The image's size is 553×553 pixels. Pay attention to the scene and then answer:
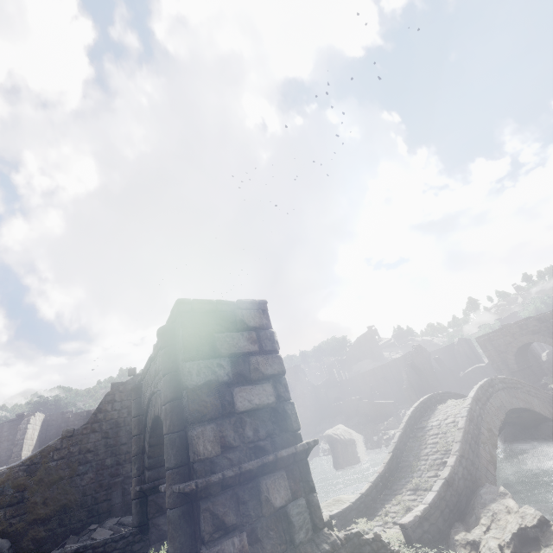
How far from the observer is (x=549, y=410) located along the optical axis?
1644 cm

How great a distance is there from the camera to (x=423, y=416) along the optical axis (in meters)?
16.7

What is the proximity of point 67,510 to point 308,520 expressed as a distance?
12.5 metres

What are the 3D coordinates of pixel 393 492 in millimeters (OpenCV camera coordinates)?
(5333, 9819, 12594)

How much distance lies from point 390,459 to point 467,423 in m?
4.11

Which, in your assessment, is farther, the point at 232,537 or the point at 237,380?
the point at 237,380

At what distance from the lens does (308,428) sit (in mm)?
46719

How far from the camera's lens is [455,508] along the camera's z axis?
9.91 m

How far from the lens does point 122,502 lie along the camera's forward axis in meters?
12.6

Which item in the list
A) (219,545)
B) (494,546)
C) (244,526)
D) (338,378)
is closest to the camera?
(219,545)

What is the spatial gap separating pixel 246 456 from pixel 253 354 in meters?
2.16

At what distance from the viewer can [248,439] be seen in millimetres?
5918

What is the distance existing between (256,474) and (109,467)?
38.6 ft

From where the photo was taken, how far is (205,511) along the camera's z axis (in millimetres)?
4918

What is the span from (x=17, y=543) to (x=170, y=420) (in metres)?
11.6

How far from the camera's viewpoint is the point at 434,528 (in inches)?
359

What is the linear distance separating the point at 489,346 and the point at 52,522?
34331mm

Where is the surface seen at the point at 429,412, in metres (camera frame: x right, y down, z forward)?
(9.32, 8.31, 16.89)

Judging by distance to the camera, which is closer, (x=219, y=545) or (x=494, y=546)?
(x=219, y=545)

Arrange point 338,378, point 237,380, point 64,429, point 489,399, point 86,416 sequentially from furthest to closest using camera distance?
point 338,378
point 86,416
point 489,399
point 64,429
point 237,380

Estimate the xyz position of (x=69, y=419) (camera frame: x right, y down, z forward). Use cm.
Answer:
(-2119, 1464, 2831)

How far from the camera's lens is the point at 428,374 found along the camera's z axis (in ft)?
123

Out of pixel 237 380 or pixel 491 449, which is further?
pixel 491 449
